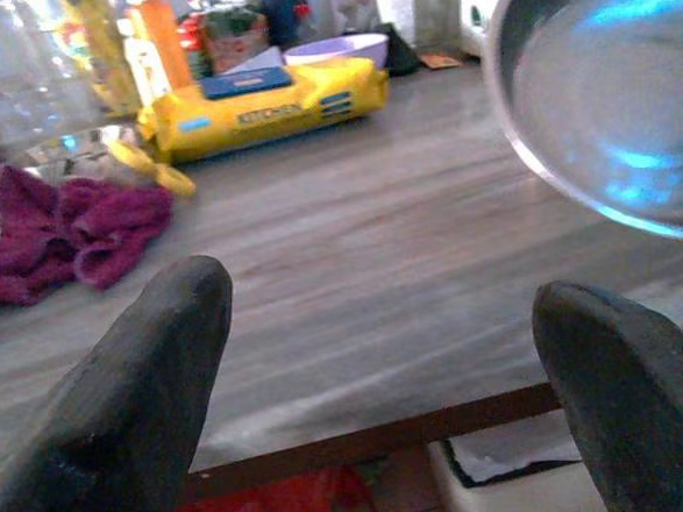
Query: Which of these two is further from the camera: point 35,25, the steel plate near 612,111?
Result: Point 35,25
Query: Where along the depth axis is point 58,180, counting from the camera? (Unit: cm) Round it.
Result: 42 cm
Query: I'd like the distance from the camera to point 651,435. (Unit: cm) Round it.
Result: 7 cm
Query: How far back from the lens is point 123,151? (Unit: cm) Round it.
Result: 36 cm
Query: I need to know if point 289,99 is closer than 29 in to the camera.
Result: Yes
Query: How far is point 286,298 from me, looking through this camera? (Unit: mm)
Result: 255 mm
